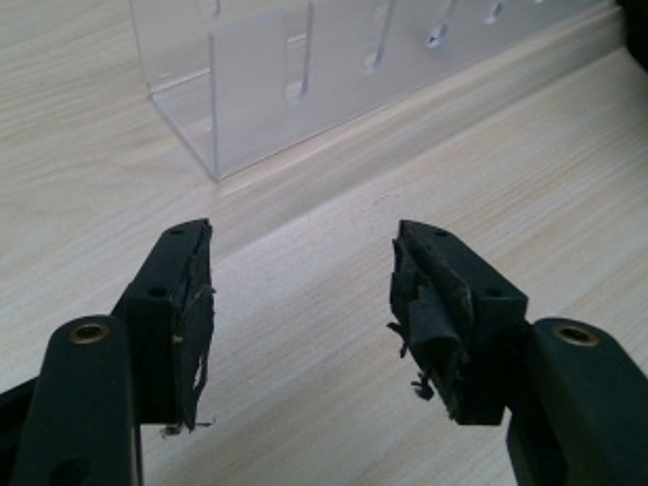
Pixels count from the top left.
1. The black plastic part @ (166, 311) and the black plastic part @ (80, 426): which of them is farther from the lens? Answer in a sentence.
Of the two, the black plastic part @ (166, 311) and the black plastic part @ (80, 426), the farther is the black plastic part @ (166, 311).
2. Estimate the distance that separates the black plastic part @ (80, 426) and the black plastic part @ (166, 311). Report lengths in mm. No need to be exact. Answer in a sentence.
The actual distance between the black plastic part @ (80, 426) and the black plastic part @ (166, 311) is close to 28 mm.
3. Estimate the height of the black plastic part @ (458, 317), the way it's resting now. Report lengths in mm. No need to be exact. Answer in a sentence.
The black plastic part @ (458, 317) rises 72 mm from the work surface.
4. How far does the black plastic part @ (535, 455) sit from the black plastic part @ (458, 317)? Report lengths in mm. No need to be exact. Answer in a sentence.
Measured in 3D, the distance from the black plastic part @ (458, 317) to the black plastic part @ (535, 455) is 27 mm.
